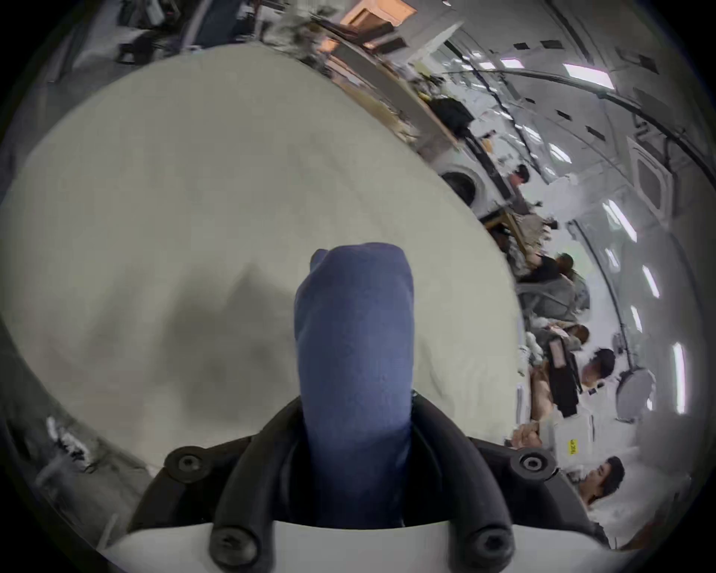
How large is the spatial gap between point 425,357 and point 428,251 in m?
0.213

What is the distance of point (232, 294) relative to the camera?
0.184m

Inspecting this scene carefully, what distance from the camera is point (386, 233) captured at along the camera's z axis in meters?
0.354

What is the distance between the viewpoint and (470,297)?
47.2 cm

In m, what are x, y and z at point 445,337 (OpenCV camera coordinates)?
(0.159, 0.092, 0.362)

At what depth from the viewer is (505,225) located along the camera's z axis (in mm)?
1330

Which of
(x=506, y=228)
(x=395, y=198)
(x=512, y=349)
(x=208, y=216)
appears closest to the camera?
(x=208, y=216)

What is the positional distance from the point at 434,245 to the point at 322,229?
0.269m

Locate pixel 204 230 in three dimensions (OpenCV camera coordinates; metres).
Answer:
(-0.166, -0.062, 0.185)

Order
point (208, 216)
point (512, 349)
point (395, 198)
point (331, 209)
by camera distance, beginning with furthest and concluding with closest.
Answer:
point (512, 349)
point (395, 198)
point (331, 209)
point (208, 216)

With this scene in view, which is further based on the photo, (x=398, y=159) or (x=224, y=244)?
(x=398, y=159)

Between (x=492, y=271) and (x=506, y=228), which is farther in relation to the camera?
(x=506, y=228)

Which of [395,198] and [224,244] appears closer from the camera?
[224,244]

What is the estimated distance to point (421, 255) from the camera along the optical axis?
1.297 feet

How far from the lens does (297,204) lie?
0.874ft

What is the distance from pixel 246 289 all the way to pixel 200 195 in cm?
13.2

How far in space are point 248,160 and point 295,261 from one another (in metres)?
0.170

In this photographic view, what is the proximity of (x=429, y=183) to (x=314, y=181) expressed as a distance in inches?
16.82

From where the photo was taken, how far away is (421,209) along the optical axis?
0.463 m

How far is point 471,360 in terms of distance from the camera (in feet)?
1.304

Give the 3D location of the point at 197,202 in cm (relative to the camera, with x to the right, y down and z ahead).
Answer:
(-18.5, -9.7, 18.5)

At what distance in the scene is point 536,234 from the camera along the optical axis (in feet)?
4.052

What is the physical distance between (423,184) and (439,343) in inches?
17.17
